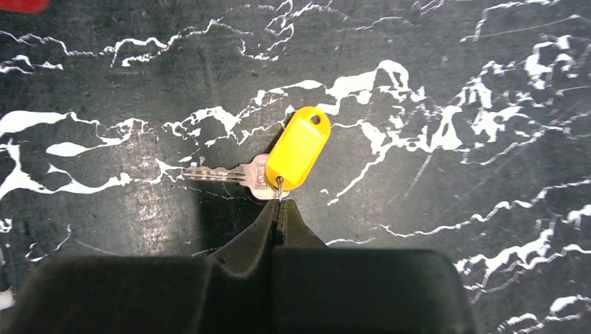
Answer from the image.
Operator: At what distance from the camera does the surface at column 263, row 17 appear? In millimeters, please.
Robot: Estimated at 153mm.
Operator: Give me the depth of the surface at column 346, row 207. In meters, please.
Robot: About 0.176m.
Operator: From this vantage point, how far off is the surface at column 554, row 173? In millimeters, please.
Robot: 216mm, roughly.
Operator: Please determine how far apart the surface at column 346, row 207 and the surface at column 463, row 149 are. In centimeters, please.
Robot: Just about 8.8cm.
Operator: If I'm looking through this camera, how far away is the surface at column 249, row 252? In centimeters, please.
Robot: Close to 8.1cm.
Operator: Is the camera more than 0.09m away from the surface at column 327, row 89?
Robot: Yes
